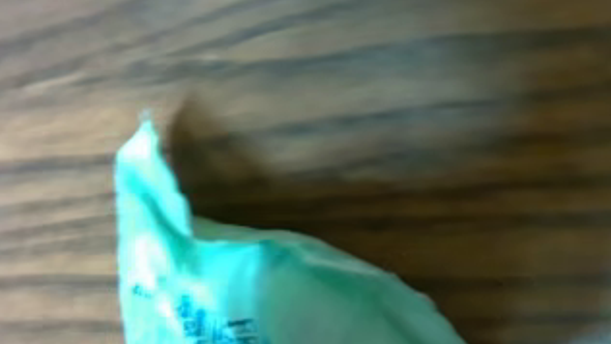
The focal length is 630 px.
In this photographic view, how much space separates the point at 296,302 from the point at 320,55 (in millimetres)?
35

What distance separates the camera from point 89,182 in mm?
112

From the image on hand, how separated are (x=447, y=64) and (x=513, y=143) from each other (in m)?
0.015

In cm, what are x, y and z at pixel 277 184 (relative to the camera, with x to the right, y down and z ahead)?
(-0.4, 0.2, 10.1)

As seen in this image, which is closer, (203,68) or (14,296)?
(203,68)

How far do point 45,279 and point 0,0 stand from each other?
48 mm

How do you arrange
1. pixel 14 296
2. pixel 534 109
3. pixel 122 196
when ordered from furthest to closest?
1. pixel 14 296
2. pixel 122 196
3. pixel 534 109

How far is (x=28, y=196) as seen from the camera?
11.7 cm

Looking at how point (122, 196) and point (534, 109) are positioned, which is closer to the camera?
point (534, 109)

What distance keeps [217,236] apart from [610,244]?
59mm

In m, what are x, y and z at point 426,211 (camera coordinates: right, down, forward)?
(0.019, 0.006, 0.094)

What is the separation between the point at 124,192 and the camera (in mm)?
105

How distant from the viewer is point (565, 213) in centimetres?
8.7

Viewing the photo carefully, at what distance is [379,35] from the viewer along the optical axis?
89mm

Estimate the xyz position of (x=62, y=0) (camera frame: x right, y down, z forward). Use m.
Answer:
(-0.035, -0.025, 0.103)

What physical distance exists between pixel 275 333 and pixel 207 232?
0.023 meters

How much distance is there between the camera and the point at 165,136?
0.105 metres

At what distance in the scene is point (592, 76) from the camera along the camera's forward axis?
0.264 feet

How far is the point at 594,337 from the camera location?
9.1 centimetres

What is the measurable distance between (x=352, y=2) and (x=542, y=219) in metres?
0.041

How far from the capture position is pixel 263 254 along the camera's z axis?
9.3cm

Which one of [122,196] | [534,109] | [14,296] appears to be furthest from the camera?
[14,296]
